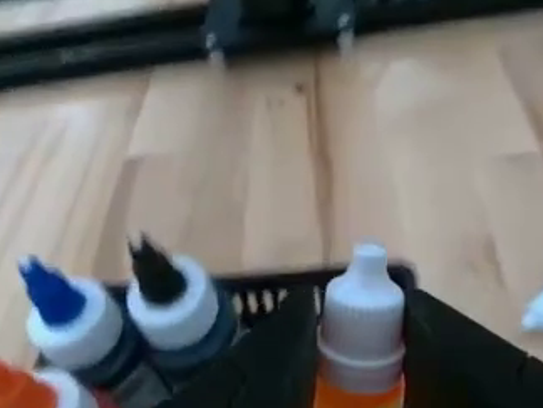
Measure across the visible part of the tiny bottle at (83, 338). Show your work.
Actual size ≈ 2.6 cm
Opposite edges: (53, 363), (119, 309)
Apparent size = √((119 − 53)² + (363 − 309)²) = 85 px
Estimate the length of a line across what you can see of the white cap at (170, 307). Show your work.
Actual size ≈ 2.7 cm
Opposite edges: (137, 326), (212, 285)
Apparent size = √((212 − 137)² + (326 − 285)²) = 85 px
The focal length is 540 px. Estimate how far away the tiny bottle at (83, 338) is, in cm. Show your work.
Distance from the camera = focal length × actual size ÷ apparent size = 540 × 2.6 ÷ 85 = 16.5 cm
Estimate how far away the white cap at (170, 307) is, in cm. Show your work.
Distance from the camera = focal length × actual size ÷ apparent size = 540 × 2.7 ÷ 85 = 17.2 cm
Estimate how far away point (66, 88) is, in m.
0.464
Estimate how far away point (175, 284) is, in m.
0.172
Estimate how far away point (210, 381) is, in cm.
6.8
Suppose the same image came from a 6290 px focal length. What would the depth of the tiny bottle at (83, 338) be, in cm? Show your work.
Distance from the camera = focal length × actual size ÷ apparent size = 6290 × 2.6 ÷ 85 = 192.4 cm
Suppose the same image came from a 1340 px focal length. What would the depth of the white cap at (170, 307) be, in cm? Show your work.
Distance from the camera = focal length × actual size ÷ apparent size = 1340 × 2.7 ÷ 85 = 42.6 cm
